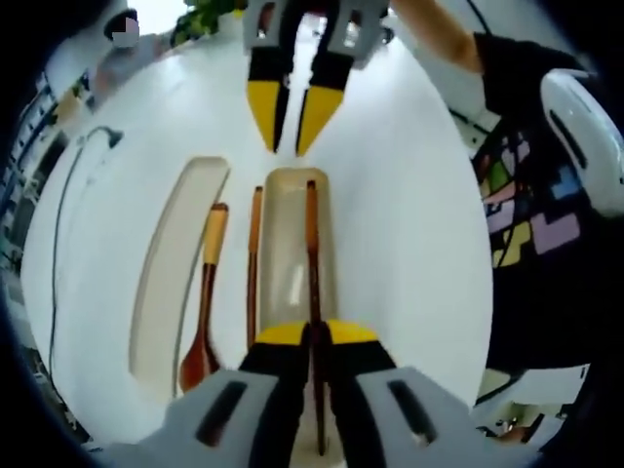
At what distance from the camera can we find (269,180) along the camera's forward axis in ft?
0.551

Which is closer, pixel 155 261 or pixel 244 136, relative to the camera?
pixel 155 261

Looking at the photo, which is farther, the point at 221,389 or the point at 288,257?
the point at 288,257

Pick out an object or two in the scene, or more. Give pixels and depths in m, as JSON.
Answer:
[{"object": "round white table", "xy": [409, 224], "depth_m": 0.172}, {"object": "wooden spoon", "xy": [204, 297], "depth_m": 0.131}, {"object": "dark wooden chopstick", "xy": [312, 255], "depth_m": 0.144}, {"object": "beige cutlery case", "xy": [285, 249], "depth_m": 0.154}]

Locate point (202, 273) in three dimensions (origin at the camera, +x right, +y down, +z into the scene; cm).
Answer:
(-8.9, 3.2, 13.8)

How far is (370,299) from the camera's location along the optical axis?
5.63 inches

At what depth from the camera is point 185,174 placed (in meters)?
0.178

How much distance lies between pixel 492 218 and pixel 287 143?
26.4 centimetres

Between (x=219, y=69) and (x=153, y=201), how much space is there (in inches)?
14.01

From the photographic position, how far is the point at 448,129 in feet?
0.833

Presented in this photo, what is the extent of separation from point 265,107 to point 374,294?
0.147 m

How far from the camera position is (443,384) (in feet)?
0.369

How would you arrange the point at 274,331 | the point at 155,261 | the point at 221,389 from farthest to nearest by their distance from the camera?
1. the point at 155,261
2. the point at 274,331
3. the point at 221,389

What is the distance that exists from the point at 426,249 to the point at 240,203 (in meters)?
0.169

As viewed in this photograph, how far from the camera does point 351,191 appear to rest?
0.594 feet

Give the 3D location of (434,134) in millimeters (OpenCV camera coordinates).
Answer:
(172, -144, 239)

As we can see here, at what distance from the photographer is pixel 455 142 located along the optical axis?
24.0cm

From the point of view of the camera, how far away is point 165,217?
0.513 ft
